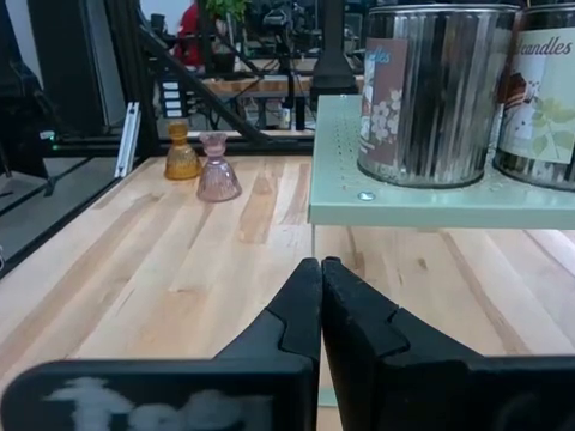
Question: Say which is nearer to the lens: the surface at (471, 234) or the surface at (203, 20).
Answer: The surface at (471, 234).

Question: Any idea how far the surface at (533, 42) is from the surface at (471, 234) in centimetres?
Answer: 30.6 cm.

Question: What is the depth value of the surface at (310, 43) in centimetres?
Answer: 168.2 cm.

